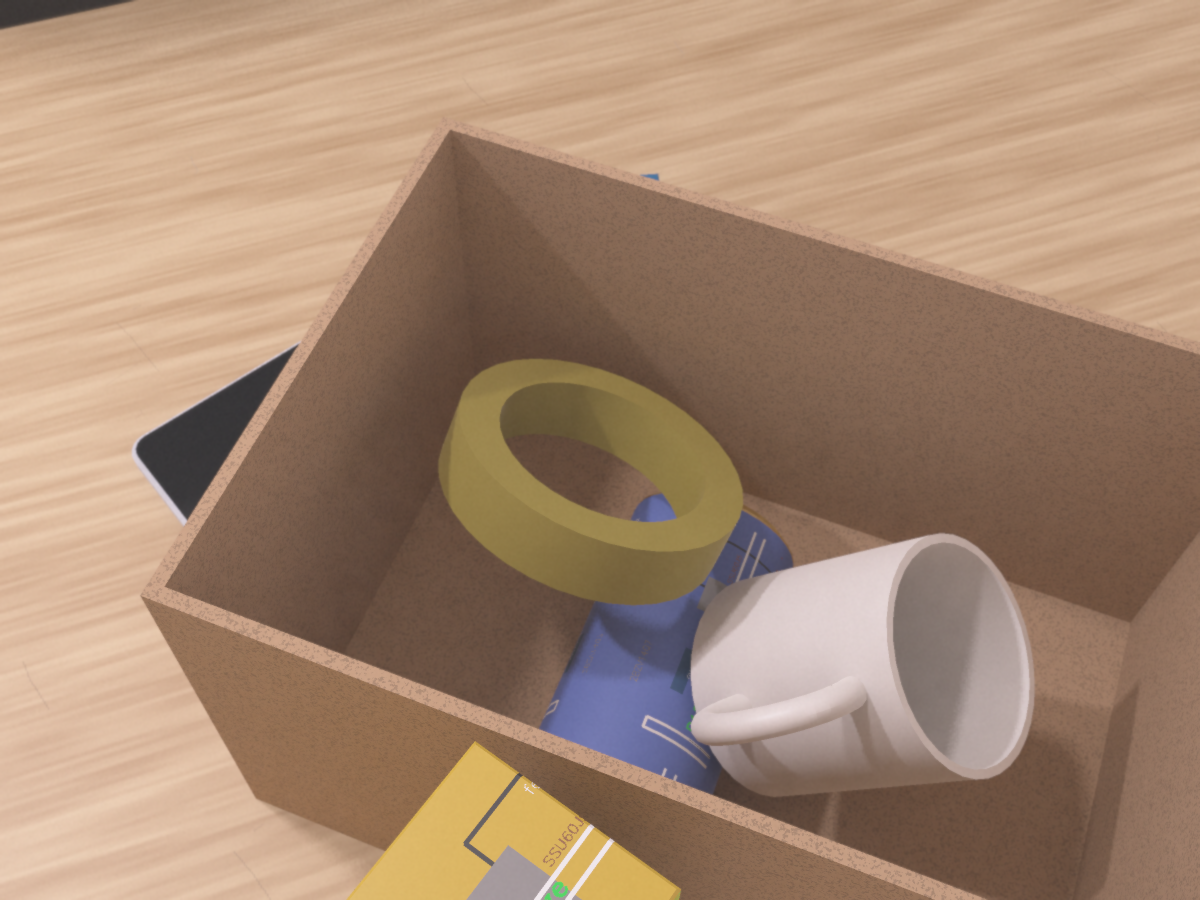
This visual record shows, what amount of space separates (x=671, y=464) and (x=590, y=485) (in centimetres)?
9.4

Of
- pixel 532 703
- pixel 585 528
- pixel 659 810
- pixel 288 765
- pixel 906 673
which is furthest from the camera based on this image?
pixel 532 703

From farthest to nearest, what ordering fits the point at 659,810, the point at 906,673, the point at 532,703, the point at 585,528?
the point at 532,703 → the point at 906,673 → the point at 585,528 → the point at 659,810

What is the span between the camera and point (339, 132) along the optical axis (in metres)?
0.725

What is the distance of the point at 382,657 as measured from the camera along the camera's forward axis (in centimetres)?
56.7

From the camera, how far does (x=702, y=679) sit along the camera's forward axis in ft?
1.592

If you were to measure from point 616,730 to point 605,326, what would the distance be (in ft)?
0.520

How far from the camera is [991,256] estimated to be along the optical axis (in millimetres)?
687

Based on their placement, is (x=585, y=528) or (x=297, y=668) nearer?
(x=297, y=668)

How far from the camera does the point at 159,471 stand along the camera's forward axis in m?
0.605

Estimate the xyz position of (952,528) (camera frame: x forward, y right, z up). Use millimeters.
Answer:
(573, 142, -32)

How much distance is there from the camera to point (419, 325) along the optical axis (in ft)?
1.730

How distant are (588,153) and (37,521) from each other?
31.7cm

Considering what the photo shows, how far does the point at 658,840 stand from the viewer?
1.303ft

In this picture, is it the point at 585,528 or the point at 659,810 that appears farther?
the point at 585,528

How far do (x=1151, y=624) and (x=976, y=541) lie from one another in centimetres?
7.3

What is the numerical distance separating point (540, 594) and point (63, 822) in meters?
0.200

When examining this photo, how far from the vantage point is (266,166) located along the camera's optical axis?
712 millimetres

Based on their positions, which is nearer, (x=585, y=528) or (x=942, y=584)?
(x=585, y=528)

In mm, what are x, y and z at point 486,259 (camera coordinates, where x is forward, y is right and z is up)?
(545, -43, 73)

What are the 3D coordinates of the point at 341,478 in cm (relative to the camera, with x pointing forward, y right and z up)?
(50.1, -9.1, -1.0)

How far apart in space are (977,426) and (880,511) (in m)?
0.079

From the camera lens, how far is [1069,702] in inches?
22.07
